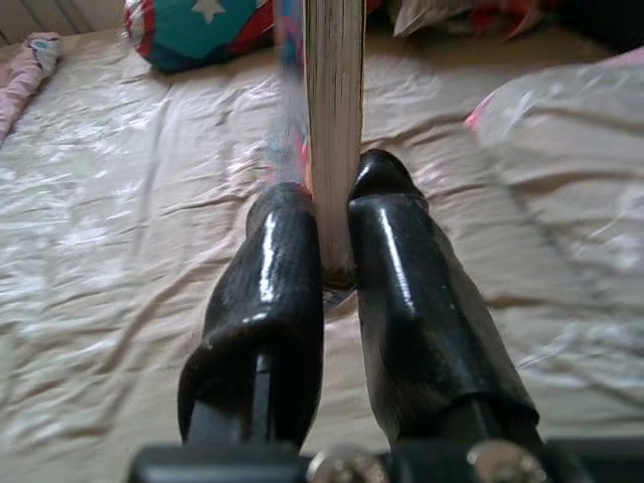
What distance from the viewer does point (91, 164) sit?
76.4 cm

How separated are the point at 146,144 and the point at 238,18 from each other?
380 millimetres

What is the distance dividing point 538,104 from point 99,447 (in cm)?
65.9

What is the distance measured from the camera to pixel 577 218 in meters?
0.45

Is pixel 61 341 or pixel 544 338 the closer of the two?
pixel 544 338

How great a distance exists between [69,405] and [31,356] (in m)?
0.10

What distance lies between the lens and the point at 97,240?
61.8 cm

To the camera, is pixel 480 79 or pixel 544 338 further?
pixel 480 79

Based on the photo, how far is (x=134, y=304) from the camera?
0.52 metres

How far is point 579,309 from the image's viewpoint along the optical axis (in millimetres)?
428

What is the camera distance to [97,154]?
0.79 m

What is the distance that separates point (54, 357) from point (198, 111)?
1.811 feet

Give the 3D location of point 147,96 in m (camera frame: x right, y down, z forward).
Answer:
(-0.389, -0.328, 0.921)

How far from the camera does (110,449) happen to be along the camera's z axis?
0.40 m

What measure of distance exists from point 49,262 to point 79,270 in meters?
0.06

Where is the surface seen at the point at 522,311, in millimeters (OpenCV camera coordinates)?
(229, 81, 442)

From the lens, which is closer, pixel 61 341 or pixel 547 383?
pixel 547 383

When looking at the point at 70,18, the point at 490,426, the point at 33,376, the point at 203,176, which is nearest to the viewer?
the point at 490,426

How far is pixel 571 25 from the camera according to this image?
90.2 cm

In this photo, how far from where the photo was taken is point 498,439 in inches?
2.45

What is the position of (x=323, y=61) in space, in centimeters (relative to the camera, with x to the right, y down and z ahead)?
(0.1, -3.1, 6.9)

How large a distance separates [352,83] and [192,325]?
467mm

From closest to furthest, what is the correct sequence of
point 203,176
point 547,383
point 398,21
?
point 547,383, point 203,176, point 398,21
